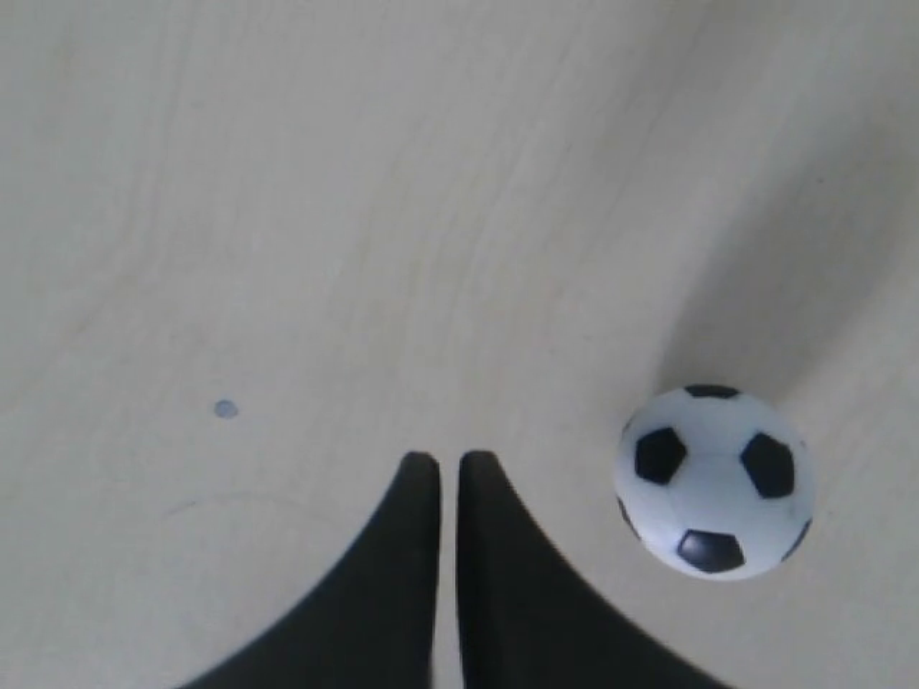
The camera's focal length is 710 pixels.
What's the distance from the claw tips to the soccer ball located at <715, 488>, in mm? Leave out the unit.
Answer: 44
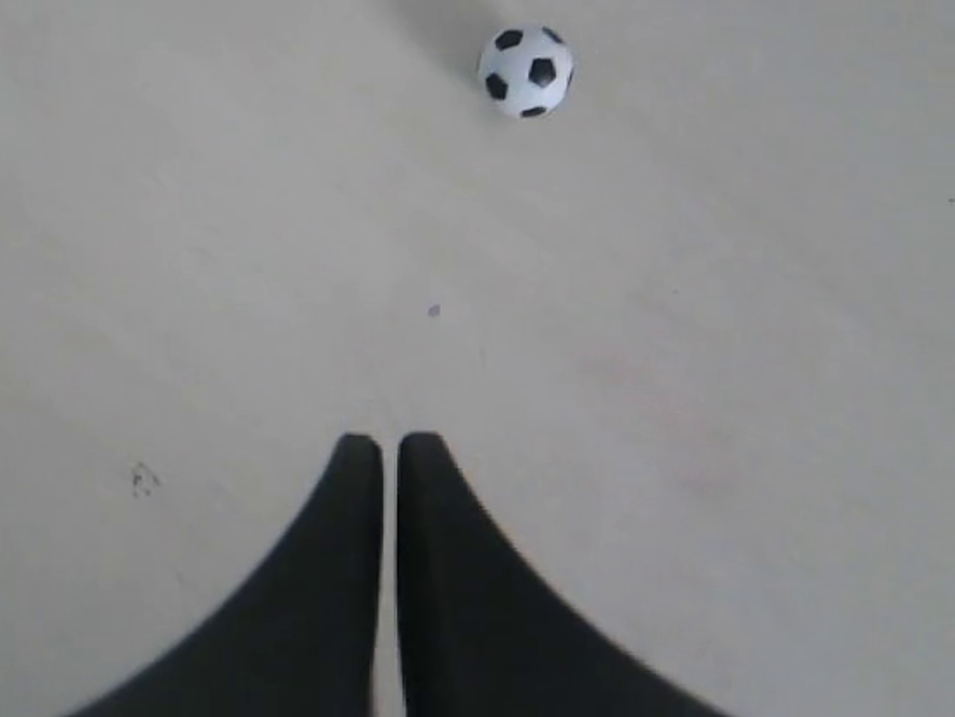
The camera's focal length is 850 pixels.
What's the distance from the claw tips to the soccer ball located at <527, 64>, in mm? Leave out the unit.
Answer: 220
